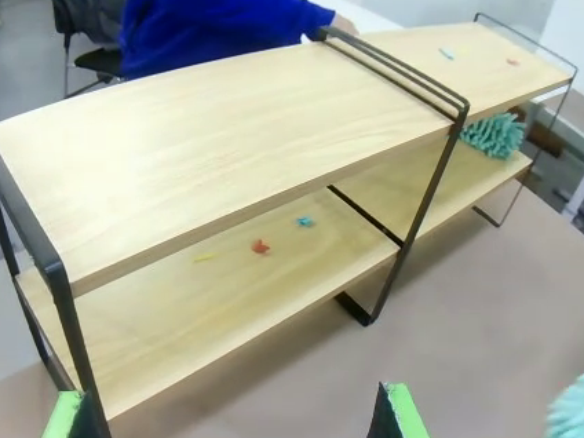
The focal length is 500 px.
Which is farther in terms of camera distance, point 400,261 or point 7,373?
point 7,373

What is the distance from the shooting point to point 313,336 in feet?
2.23

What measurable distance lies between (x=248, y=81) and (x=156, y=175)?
0.17 meters

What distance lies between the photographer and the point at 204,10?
28.10 inches

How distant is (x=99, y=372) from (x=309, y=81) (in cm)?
34.6

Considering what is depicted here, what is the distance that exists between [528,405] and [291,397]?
14.11 inches

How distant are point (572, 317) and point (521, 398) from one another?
23.8 centimetres

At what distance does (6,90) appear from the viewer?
8.176 ft

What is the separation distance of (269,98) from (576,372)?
65.7cm

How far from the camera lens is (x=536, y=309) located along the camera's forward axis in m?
0.79

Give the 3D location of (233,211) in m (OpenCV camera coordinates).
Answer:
(-0.039, -0.005, 0.329)

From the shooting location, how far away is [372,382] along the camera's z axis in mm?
639

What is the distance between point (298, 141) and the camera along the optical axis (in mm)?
405

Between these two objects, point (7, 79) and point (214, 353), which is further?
point (7, 79)

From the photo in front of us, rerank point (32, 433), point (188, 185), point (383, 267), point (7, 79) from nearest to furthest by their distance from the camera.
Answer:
point (188, 185) < point (32, 433) < point (383, 267) < point (7, 79)

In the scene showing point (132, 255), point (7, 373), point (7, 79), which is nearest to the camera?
point (132, 255)

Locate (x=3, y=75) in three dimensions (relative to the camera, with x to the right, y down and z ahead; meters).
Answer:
(-1.730, -0.928, 2.620)

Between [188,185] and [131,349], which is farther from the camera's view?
[131,349]

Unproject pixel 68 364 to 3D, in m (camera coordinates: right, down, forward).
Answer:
(-0.201, 0.129, 0.405)

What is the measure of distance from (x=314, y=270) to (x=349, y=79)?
0.694 ft

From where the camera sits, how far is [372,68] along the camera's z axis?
21.31 inches

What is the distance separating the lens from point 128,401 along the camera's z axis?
0.40m

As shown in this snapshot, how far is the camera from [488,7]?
2.38m
